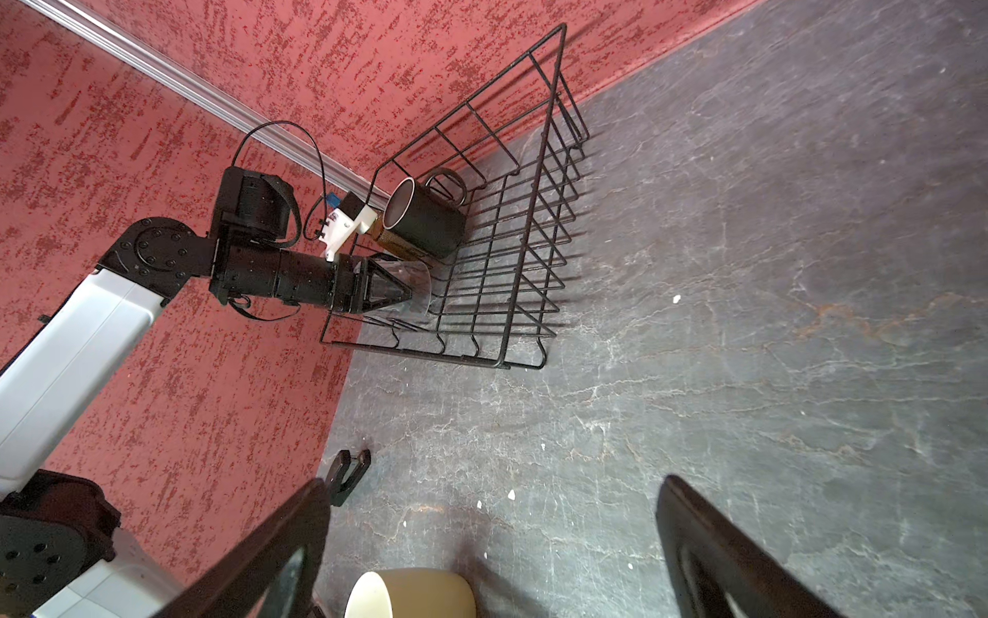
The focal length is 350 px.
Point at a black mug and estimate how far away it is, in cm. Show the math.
Position in the image: (423, 217)
Endpoints: (397, 187), (465, 226)
Apparent size = sqrt((465 - 397)**2 + (226 - 187)**2) = 78 px
Actual size ~ 11.3 cm
Depth = focal length * actual size / apparent size = 350 * 11.3 / 78 = 50.7 cm
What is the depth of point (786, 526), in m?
0.21
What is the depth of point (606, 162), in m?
0.41
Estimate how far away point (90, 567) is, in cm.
29.3
